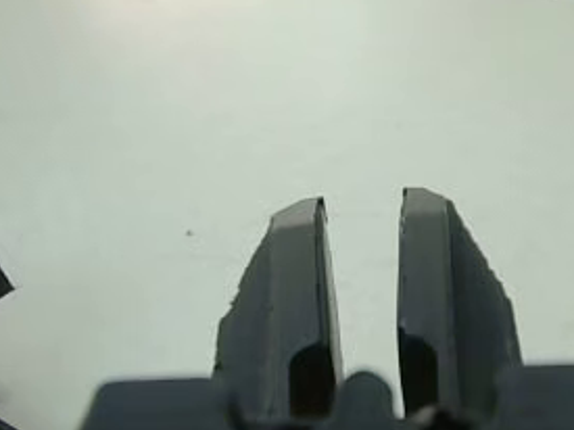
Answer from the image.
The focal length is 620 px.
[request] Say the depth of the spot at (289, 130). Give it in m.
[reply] about 0.385 m
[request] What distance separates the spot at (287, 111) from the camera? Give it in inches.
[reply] about 16.1 in
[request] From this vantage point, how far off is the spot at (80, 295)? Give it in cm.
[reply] about 27.5 cm
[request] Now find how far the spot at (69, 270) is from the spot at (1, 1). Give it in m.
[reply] about 0.435 m
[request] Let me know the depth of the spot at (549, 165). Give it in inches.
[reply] about 13.1 in
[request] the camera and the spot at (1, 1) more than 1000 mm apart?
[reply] no
